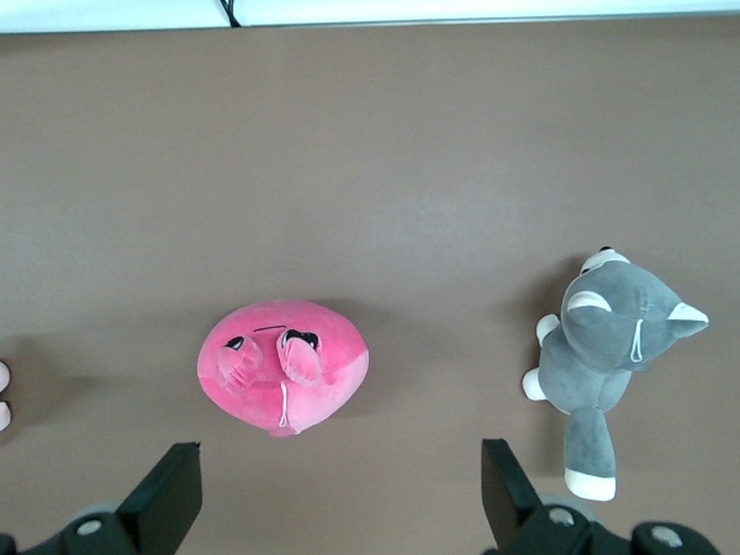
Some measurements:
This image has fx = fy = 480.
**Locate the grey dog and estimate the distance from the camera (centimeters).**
column 609, row 349, 48.2 cm

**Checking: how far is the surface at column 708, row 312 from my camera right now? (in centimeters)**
Approx. 61.8 cm

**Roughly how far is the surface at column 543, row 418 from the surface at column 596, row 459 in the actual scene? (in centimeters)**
Approx. 11.4 cm

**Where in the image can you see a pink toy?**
column 285, row 361

